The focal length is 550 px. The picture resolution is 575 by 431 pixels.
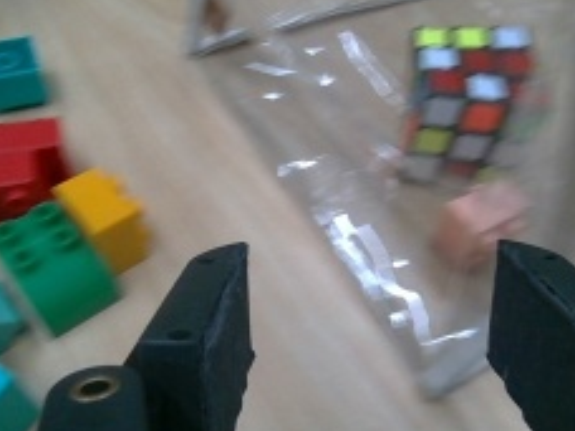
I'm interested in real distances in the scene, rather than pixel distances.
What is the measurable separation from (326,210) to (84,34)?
0.641 ft

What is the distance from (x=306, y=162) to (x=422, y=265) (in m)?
0.082

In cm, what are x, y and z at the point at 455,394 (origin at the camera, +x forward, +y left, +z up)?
(21.1, -6.7, -7.2)

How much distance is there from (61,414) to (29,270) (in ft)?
0.562

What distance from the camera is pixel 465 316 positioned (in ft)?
0.767

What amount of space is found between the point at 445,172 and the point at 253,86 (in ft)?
0.403

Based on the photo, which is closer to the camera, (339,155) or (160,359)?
(160,359)

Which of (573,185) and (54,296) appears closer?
(573,185)

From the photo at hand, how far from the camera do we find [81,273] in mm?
220

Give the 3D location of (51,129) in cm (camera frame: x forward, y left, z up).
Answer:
(25.0, 10.3, 3.7)

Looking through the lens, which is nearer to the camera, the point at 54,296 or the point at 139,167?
the point at 54,296

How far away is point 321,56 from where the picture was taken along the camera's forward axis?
34.6 cm

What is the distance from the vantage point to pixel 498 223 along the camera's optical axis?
227 mm

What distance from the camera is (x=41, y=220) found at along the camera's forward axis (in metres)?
0.226

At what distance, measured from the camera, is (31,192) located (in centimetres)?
23.4

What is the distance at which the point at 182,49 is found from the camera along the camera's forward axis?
34.4cm

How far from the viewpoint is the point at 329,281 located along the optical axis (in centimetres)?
24.3

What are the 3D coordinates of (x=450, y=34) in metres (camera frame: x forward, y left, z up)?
(0.268, -0.080, 0.089)

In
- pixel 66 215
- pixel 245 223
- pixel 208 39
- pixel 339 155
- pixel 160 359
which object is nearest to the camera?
pixel 160 359

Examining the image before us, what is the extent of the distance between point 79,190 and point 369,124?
0.158 m

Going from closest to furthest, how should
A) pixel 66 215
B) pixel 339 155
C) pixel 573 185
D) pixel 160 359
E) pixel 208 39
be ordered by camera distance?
pixel 160 359, pixel 573 185, pixel 66 215, pixel 339 155, pixel 208 39

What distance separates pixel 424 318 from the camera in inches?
9.15
